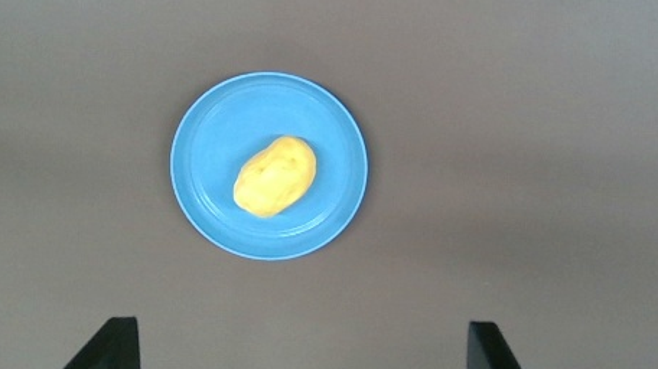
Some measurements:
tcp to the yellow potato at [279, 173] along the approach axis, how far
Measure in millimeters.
~380mm
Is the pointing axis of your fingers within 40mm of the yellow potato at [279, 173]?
no
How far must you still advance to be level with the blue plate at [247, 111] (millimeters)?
~414mm
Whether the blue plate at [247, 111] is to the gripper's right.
no
